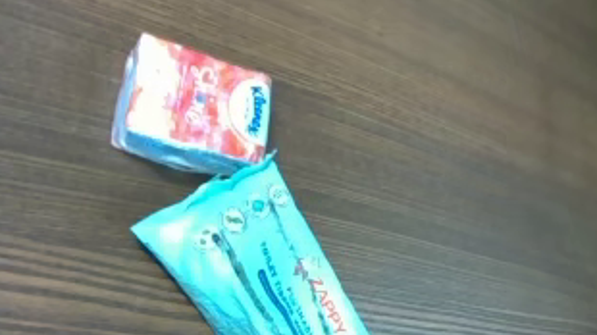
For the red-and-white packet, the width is seven centimetres.
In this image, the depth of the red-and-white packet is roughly thirty centimetres.
